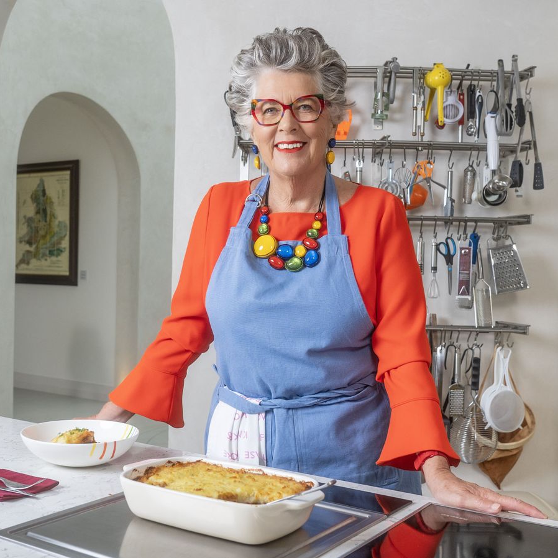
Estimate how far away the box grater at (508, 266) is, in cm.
265.2
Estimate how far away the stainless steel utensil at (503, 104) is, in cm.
261.3
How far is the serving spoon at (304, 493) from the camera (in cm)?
94.1
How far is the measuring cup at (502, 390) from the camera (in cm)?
260.9
